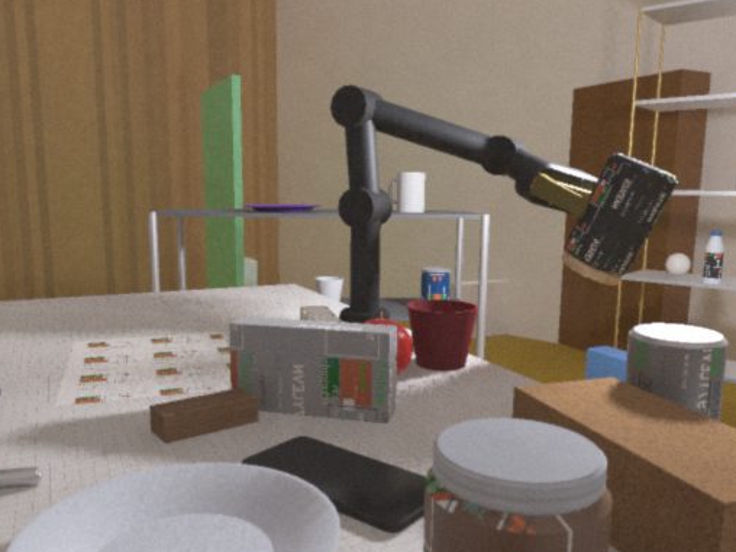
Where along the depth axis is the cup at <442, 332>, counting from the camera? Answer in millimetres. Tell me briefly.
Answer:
About 785 millimeters.
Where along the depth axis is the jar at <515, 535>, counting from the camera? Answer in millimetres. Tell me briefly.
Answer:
About 264 millimeters.
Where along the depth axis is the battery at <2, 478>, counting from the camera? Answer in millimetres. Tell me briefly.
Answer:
About 470 millimeters.
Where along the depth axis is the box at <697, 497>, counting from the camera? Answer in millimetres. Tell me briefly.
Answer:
About 341 millimeters.
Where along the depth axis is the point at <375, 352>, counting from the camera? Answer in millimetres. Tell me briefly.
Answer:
About 612 millimeters.
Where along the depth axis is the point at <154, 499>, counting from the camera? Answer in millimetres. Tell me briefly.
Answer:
About 440 millimeters.
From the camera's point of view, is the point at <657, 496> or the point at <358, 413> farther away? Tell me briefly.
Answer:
the point at <358, 413>
